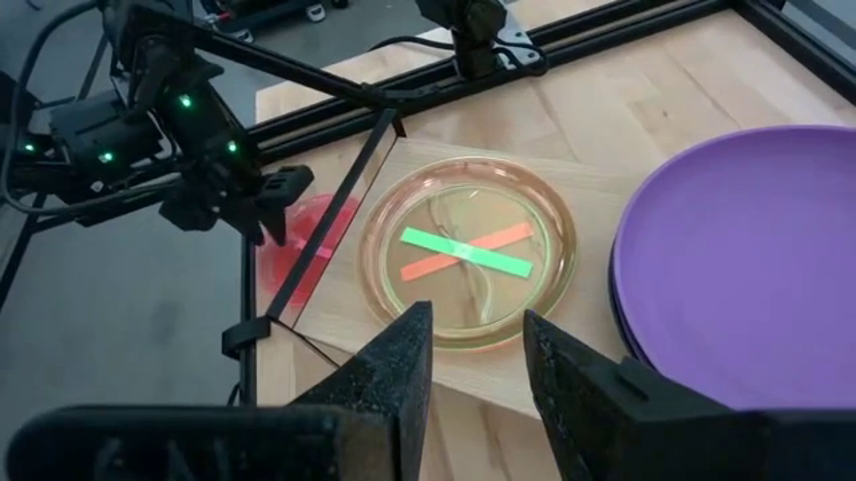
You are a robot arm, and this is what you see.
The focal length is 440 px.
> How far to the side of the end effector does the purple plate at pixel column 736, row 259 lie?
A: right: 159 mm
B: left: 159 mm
A: right: 159 mm
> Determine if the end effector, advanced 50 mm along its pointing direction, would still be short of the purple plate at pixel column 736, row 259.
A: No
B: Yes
B: Yes
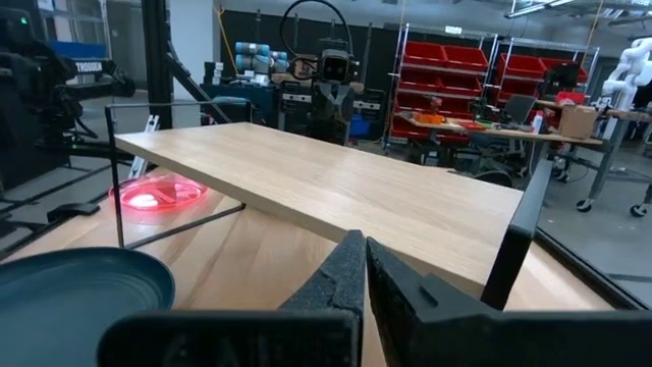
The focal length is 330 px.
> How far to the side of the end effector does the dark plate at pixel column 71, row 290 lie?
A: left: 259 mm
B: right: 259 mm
A: left: 259 mm
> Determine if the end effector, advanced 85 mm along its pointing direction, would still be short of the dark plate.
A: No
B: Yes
B: Yes
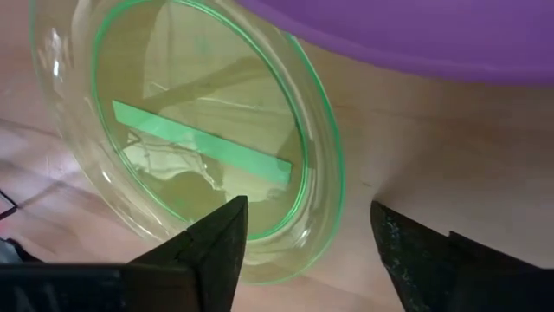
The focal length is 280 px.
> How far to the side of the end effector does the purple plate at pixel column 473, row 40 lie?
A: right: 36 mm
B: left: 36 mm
A: right: 36 mm
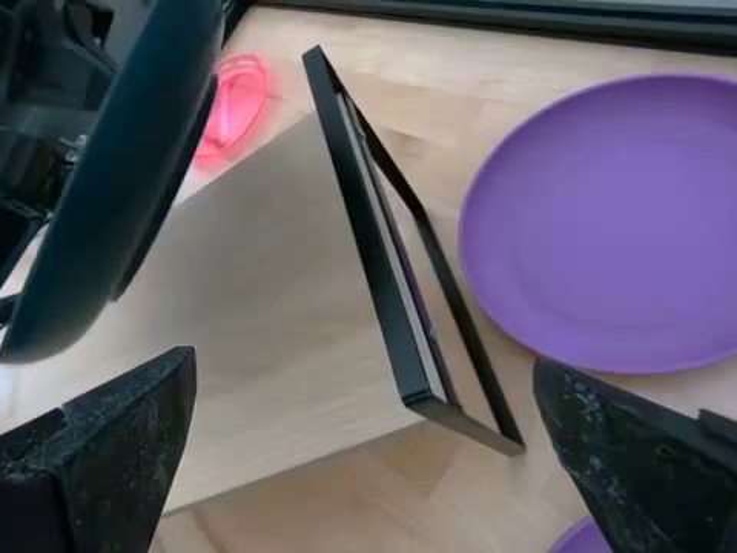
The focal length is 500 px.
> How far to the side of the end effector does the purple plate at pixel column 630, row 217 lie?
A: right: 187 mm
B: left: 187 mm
A: right: 187 mm
